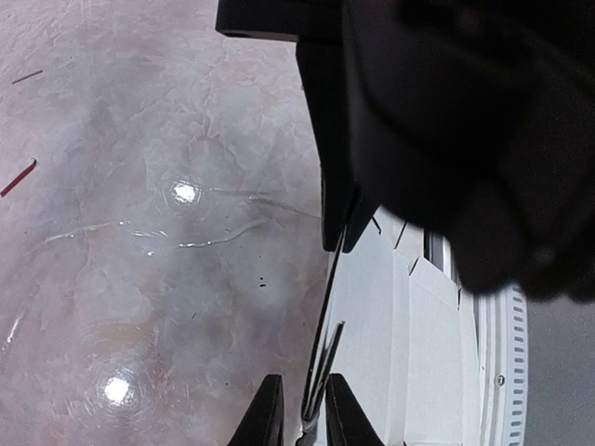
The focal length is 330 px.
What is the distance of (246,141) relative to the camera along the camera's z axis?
27.1 centimetres

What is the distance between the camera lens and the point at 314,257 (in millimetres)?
243

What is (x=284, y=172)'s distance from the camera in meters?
0.269

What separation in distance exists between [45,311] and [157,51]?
26.9 cm

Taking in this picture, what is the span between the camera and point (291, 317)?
217mm

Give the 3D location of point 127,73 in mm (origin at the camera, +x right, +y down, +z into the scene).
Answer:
(-164, -145, 265)

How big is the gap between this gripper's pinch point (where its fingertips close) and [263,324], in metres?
0.119

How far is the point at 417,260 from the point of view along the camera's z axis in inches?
10.22

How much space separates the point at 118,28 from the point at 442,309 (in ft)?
1.433

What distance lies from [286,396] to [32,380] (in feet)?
0.550

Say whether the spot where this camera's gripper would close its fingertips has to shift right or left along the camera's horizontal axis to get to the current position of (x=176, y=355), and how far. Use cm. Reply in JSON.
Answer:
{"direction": "left", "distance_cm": 7.7}

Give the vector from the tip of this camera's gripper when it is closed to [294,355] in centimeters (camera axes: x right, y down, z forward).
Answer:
(-0.4, 3.6, 11.2)

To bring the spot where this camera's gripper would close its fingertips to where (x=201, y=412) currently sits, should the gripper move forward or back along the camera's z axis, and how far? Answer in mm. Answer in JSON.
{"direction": "forward", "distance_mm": 77}

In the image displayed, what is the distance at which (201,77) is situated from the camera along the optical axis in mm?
289

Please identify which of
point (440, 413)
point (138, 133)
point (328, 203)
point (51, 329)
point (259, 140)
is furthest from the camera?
point (259, 140)

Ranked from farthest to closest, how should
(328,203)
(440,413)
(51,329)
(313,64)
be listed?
(440,413), (51,329), (328,203), (313,64)

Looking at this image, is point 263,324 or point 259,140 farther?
point 259,140

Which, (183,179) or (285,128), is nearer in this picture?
(183,179)

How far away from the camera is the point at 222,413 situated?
0.575 feet

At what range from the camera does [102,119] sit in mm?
236

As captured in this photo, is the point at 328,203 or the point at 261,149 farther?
the point at 261,149

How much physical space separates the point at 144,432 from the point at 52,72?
0.326m

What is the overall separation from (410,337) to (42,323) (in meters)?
0.251

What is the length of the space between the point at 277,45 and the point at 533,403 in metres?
0.491

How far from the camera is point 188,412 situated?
0.169 m

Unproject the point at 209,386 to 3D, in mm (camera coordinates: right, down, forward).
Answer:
(-55, 100, 181)

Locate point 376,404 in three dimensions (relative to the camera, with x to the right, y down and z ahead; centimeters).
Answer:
(5.0, 11.6, 18.5)
